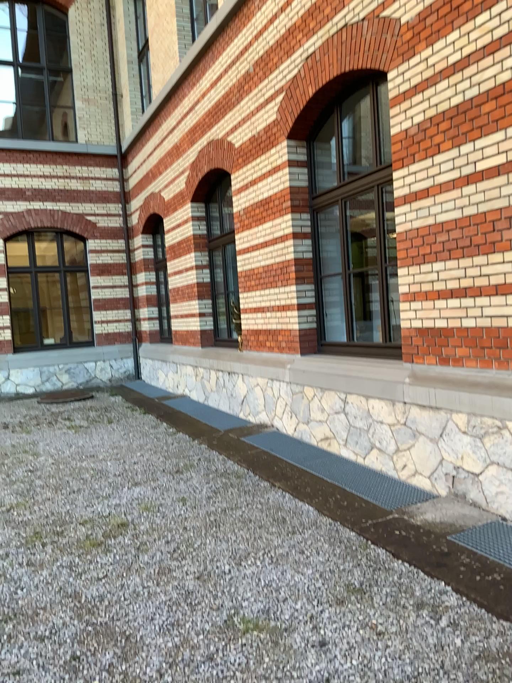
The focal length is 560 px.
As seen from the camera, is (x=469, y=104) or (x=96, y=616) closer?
(x=96, y=616)

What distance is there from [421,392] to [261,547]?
69.8 inches

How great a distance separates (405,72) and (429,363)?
227 cm

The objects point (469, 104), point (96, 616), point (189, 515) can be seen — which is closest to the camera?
point (96, 616)

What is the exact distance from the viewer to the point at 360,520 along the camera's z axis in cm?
383

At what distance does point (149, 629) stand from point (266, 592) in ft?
2.08

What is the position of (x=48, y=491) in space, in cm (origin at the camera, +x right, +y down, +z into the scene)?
(-177, 134, 484)

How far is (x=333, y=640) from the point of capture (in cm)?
255

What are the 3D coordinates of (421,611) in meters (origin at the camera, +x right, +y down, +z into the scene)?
(0.80, 1.34, 2.72)

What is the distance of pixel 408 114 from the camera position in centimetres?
436

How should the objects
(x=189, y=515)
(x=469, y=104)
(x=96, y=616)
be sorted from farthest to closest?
(x=189, y=515) → (x=469, y=104) → (x=96, y=616)

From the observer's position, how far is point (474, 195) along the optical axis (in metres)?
3.83

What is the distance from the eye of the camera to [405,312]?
15.2 ft

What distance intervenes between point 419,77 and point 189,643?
4027 millimetres

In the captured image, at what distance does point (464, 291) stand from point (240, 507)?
2.29m

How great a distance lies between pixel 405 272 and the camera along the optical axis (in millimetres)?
4562

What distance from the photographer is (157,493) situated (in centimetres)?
468

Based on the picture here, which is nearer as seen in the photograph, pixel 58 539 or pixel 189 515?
pixel 58 539

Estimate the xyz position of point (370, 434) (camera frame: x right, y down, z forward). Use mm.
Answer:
(1024, 892, 4992)

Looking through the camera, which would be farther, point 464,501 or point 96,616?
point 464,501

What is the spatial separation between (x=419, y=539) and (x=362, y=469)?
142cm

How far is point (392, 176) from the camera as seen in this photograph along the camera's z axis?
4.52 meters

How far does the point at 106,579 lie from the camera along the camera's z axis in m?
3.27
